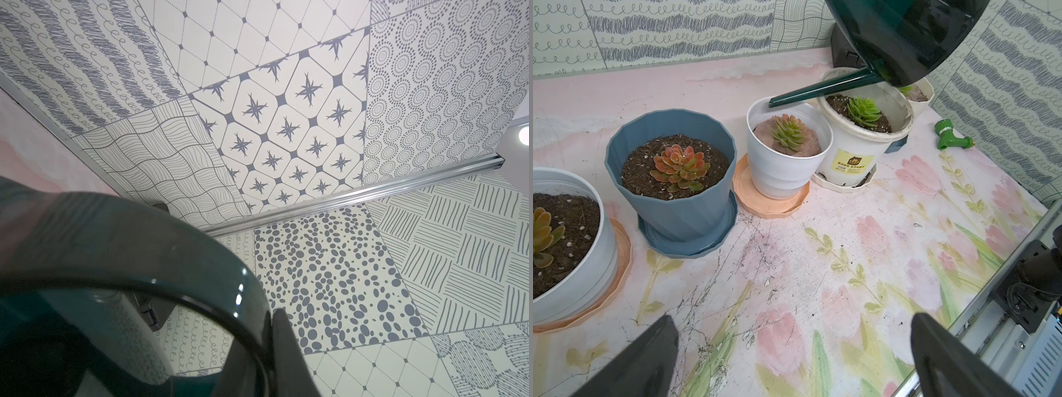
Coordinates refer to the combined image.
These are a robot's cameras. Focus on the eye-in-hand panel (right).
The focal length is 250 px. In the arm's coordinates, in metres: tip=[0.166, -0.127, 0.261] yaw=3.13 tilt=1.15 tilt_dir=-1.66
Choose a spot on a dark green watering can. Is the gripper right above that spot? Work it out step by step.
Dark green watering can: pixel (903, 25)
Spot straight below the gripper: (755, 375)
Gap right in the picture ≈ 0.117 m
Gap up in the picture ≈ 0.278 m
Picture right, in the arm's axes = (cos(yaw), sin(yaw)) = (cos(3.13), sin(3.13)) = (-1.000, 0.012)
Picture up, in the arm's axes = (-sin(yaw), cos(yaw)) = (-0.012, -1.000)
Move = gap right × picture right + gap up × picture up = 0.117 × (-1.000, 0.012) + 0.278 × (-0.012, -1.000) = (-0.120, -0.277) m
Target = tip + move = (0.166, -0.127) + (-0.120, -0.277) = (0.046, -0.404) m
Length of the move = √((-0.120)² + (-0.277)²) = 0.302 m
Lined up (within 0.02 m)? 0.302 ≥ 0.02, so no
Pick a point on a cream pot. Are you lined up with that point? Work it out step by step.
Cream pot: pixel (861, 151)
Spot straight below the gripper: (755, 375)
Gap right in the picture ≈ 0.134 m
Gap up in the picture ≈ 0.268 m
Picture right, in the arm's axes = (cos(yaw), sin(yaw)) = (cos(3.13), sin(3.13)) = (-1.000, 0.012)
Picture up, in the arm's axes = (-sin(yaw), cos(yaw)) = (-0.012, -1.000)
Move = gap right × picture right + gap up × picture up = 0.134 × (-1.000, 0.012) + 0.268 × (-0.012, -1.000) = (-0.137, -0.266) m
Target = tip + move = (0.166, -0.127) + (-0.137, -0.266) = (0.029, -0.393) m
Length of the move = √((-0.137)² + (-0.266)²) = 0.299 m
Lined up (within 0.02 m)? 0.299 ≥ 0.02, so no
